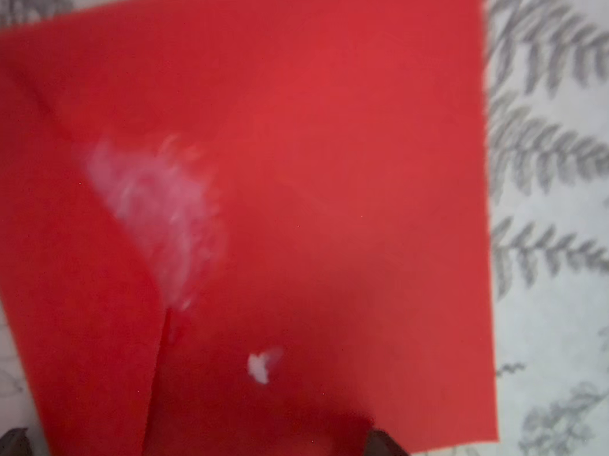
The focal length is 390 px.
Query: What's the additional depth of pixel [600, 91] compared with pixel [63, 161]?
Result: It's 0.026 m farther away.
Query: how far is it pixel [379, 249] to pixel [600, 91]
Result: I'd say 0.052 m.
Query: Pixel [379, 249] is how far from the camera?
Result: That's 0.091 m.
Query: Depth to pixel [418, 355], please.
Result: Depth: 0.099 m.
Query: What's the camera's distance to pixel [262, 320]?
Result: Around 0.088 m.
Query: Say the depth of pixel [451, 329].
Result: I'd estimate 0.100 m.
